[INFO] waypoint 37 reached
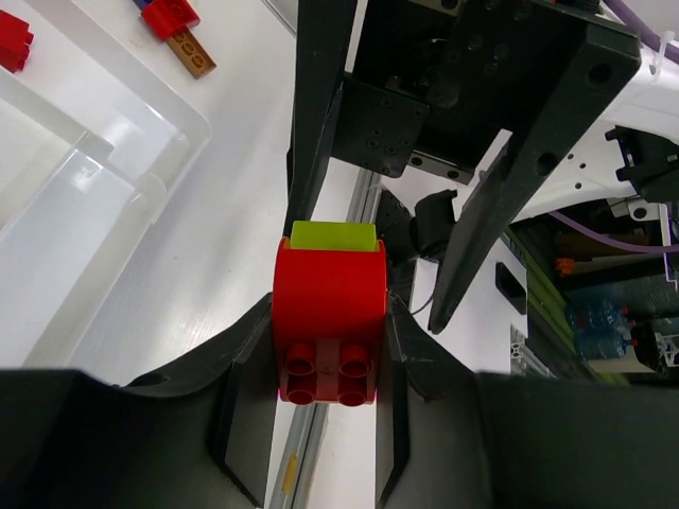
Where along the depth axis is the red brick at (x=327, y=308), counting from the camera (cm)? 11.7 cm
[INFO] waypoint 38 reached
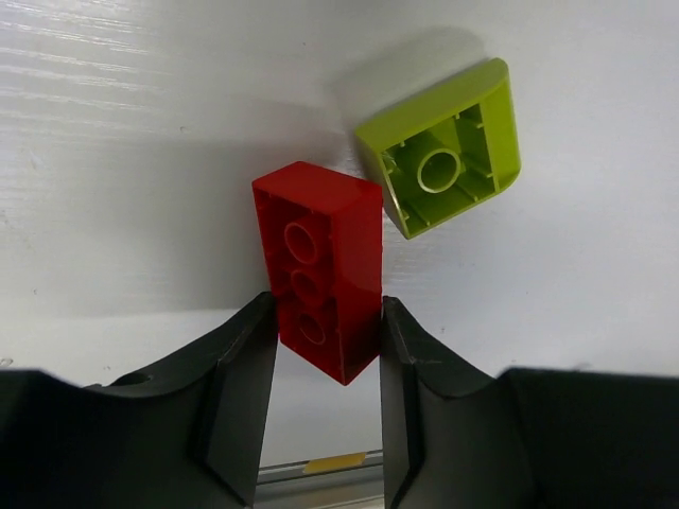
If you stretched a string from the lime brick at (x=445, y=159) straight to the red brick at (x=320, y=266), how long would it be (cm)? 4.7 cm
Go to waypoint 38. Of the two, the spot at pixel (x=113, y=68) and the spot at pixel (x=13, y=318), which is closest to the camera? the spot at pixel (x=113, y=68)
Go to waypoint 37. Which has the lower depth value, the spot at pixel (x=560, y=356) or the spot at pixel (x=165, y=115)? the spot at pixel (x=165, y=115)
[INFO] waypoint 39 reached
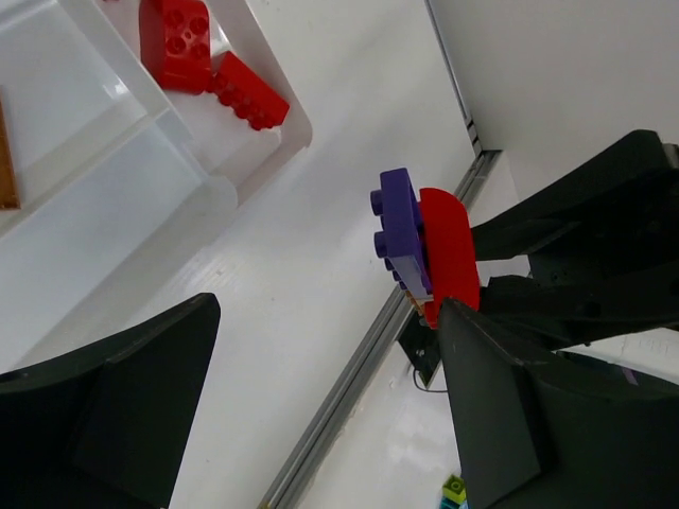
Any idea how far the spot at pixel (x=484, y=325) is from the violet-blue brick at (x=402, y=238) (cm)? 4.0 cm
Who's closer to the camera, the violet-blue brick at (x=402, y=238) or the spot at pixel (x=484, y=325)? the spot at pixel (x=484, y=325)
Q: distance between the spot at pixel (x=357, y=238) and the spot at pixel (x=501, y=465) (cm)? 38.3 cm
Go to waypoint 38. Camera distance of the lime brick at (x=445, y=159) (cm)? 11.9 cm
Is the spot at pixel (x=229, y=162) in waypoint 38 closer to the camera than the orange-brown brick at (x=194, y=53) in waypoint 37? yes
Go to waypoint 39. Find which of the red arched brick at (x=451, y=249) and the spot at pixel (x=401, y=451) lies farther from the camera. the spot at pixel (x=401, y=451)
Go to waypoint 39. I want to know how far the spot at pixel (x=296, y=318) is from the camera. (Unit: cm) 41.0 cm
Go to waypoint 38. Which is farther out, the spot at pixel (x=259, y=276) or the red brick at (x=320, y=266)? the spot at pixel (x=259, y=276)
